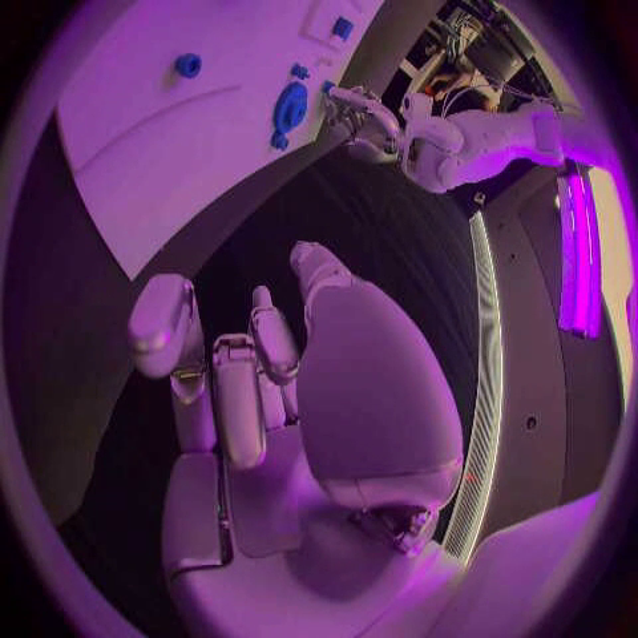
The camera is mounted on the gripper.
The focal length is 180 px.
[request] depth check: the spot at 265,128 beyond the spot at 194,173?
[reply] Yes
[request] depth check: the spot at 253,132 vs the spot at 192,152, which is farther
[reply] spot at 253,132
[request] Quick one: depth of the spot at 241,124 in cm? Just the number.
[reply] 13.5
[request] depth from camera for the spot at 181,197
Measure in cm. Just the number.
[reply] 12.8
